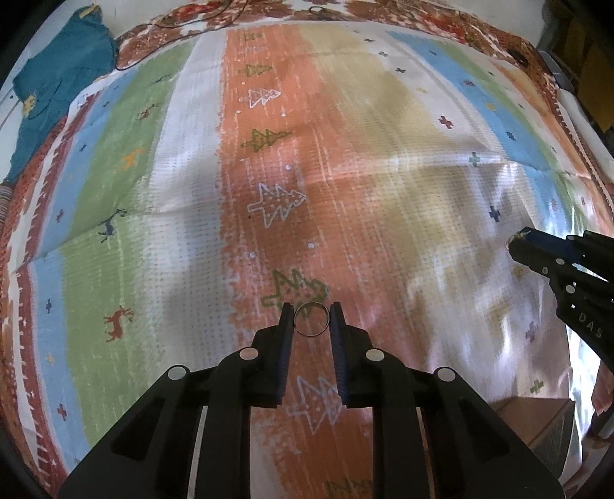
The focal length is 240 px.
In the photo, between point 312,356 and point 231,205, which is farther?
point 231,205

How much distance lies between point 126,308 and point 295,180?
16.0 centimetres

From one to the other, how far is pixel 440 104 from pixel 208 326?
0.321m

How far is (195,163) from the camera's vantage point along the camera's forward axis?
0.558ft

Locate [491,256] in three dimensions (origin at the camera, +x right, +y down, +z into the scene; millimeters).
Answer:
(149, 2, 154)

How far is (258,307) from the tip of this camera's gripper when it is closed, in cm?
3.3

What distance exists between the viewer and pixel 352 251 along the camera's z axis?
155 mm

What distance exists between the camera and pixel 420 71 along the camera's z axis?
0.775 ft

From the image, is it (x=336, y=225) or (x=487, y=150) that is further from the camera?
(x=487, y=150)

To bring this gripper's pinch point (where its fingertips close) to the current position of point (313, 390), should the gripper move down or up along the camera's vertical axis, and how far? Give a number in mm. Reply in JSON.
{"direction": "down", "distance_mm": 45}

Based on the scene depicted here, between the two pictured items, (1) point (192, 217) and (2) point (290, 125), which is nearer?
(1) point (192, 217)

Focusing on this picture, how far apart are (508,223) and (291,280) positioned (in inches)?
8.02

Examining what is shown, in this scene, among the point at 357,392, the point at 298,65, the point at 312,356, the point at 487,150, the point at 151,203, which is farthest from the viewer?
the point at 298,65

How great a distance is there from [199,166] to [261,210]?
7.0cm

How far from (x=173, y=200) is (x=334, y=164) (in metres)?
0.128

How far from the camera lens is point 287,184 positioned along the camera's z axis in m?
0.168

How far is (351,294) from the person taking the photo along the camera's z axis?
5.71 inches

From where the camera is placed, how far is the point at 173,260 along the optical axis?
5.65 inches

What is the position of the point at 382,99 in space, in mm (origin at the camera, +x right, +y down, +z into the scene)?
(75, -163, 203)

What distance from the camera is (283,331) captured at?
8.9 cm

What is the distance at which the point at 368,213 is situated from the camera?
16.4cm

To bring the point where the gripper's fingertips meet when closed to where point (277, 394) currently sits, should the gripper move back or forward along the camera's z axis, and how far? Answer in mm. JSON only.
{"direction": "back", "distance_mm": 70}

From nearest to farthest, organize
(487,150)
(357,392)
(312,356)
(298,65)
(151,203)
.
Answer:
1. (357,392)
2. (312,356)
3. (151,203)
4. (487,150)
5. (298,65)

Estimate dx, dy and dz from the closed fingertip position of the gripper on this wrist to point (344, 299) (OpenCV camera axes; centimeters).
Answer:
(2.1, -0.6, 1.3)

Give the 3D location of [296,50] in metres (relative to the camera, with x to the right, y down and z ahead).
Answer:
(-0.020, -0.282, 0.238)

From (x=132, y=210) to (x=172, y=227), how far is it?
49 mm

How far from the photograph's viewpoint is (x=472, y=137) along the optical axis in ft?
0.631
